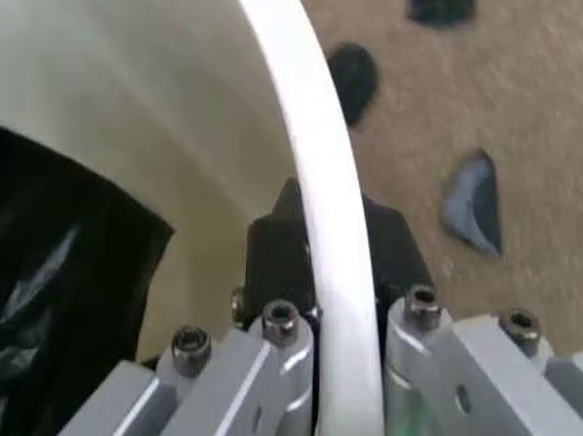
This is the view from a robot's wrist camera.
How much distance separates the camera from the spot at pixel (382, 105)?
(A) 40.9 centimeters (B) 22.4 centimeters
(A) 40.9 centimeters

How far away from the viewer does the spot at pixel (556, 211) sit?
(A) 20.9 centimeters (B) 12.2 centimeters (C) 35.8 centimeters
(C) 35.8 centimeters

What's the distance to the spot at pixel (476, 156) from the camera position?
(A) 38.1 centimeters (B) 19.2 centimeters (C) 27.1 centimeters (D) 53.7 centimeters
(A) 38.1 centimeters

Are the camera and the spot at pixel (453, 163) separated by more than 60 centimeters?
(A) No (B) Yes
(A) No

the depth at the spot at pixel (481, 136)?
(A) 65.7 centimeters (B) 38.4 centimeters
(B) 38.4 centimeters

